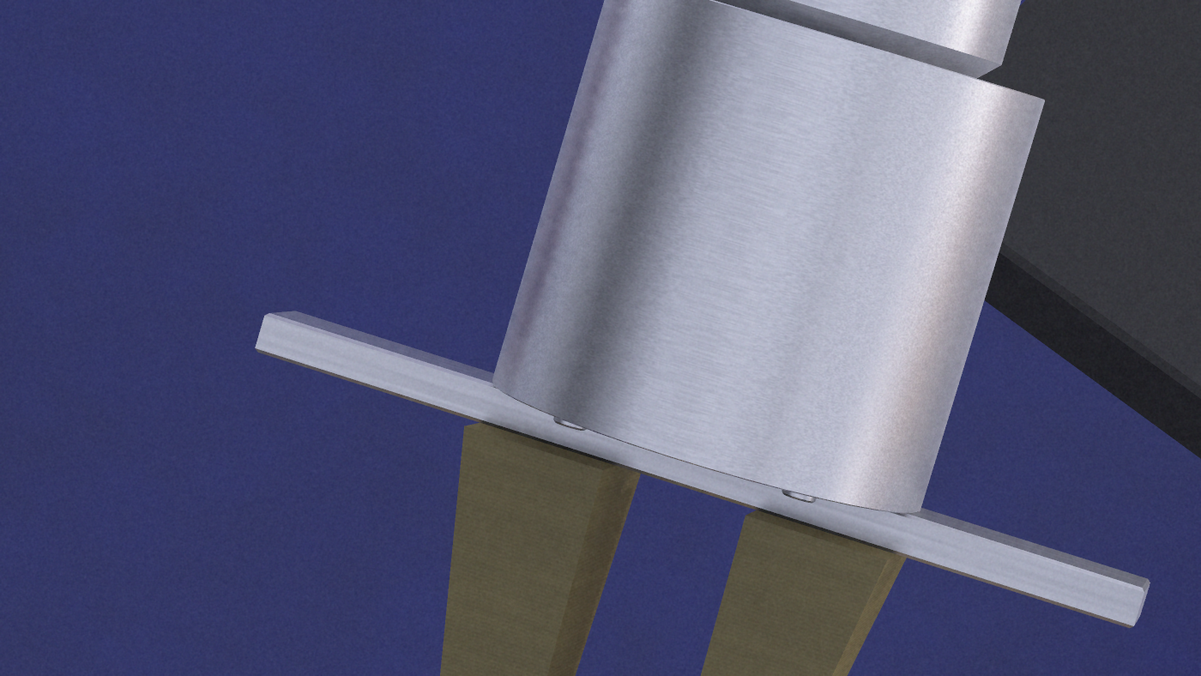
(1) how far apart pixel [835, 614] and pixel [279, 485]
I need it in centimetres. Reply in plain English.
Solution: Close to 154.2 cm.
(2) How far away does pixel [835, 614] sit from the point where this was shot? I need it in centimetres. Reply in plain English.
Solution: Estimated at 59.2 cm.
(3) Work out how far pixel [924, 536] is from pixel [177, 219]. I need it in centimetres. Reply in plain English.
Solution: Around 162.4 cm.
